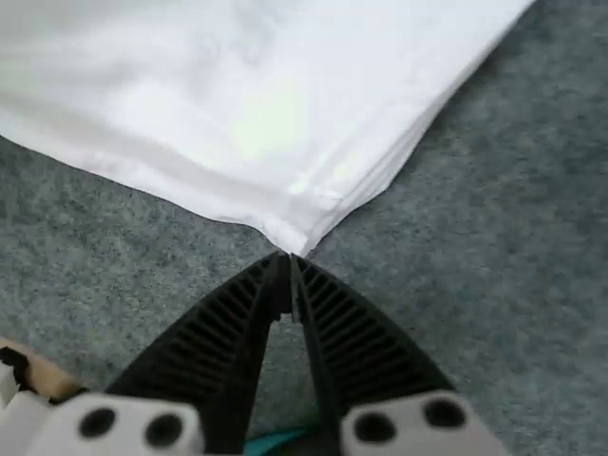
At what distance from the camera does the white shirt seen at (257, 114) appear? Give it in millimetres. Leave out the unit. 188
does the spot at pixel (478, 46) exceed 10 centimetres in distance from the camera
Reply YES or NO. YES
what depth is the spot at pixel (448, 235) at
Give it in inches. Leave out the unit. 8.4
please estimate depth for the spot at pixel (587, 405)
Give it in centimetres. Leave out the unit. 26.7
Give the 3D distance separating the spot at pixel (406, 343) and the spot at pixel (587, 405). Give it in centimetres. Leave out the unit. 25.0
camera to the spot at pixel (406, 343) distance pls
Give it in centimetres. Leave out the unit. 9.3
